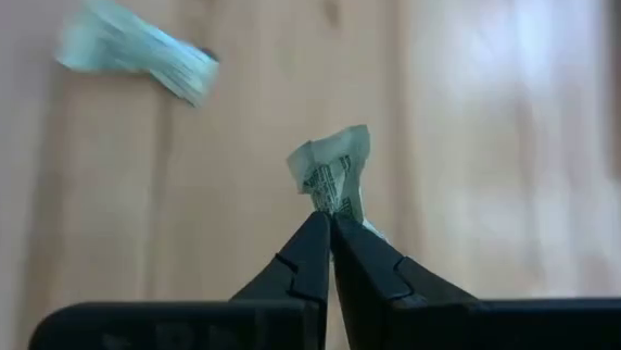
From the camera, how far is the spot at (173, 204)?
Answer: The camera sees the spot at (173, 204) at a depth of 15.3 cm.
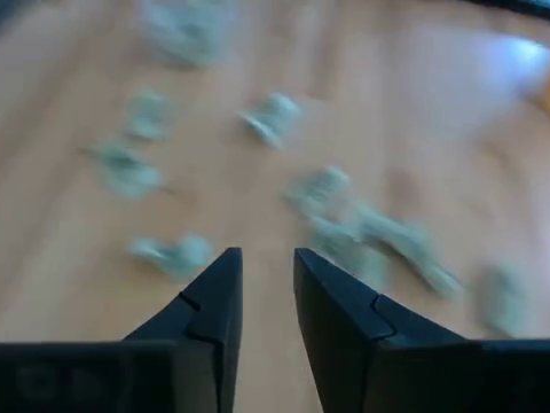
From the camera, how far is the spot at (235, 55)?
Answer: The camera sees the spot at (235, 55) at a depth of 36.4 cm.
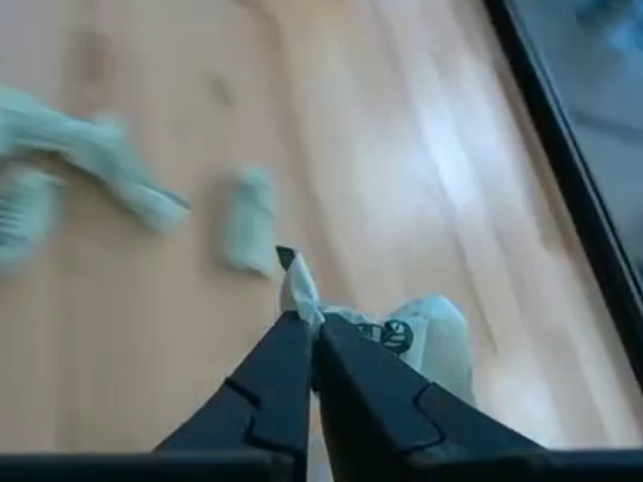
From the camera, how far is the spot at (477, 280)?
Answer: The camera sees the spot at (477, 280) at a depth of 34.1 cm.
